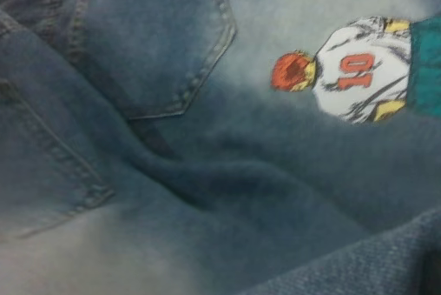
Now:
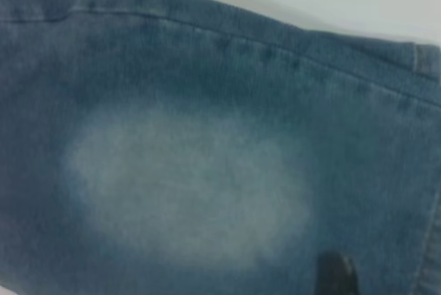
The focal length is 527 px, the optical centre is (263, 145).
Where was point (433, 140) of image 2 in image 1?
out of view
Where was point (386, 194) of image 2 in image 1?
out of view
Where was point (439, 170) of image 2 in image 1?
out of view
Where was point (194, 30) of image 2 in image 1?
out of view
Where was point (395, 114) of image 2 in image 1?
out of view
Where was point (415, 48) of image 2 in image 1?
out of view
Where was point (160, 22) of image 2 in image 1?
out of view
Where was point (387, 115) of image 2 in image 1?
out of view
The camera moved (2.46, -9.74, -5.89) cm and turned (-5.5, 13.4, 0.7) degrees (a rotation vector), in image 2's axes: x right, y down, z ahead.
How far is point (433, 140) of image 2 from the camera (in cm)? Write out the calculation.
Match in image 1: out of view, so can't triangulate
Depth ≈ 34.9 cm
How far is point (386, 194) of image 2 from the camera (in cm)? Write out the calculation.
Match in image 1: out of view, so can't triangulate
Depth ≈ 34.4 cm
